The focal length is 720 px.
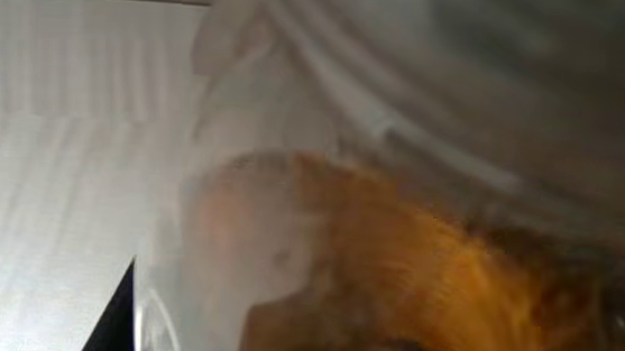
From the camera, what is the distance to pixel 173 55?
35.3 cm

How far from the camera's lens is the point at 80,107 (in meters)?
0.33

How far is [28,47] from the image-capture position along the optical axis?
0.35 m

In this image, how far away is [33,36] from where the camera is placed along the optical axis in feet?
1.14

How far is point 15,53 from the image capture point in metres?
0.34

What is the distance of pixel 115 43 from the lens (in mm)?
352

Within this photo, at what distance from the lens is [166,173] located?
0.32 m

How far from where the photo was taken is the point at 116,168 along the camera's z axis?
0.32 metres

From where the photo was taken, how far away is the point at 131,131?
0.33m
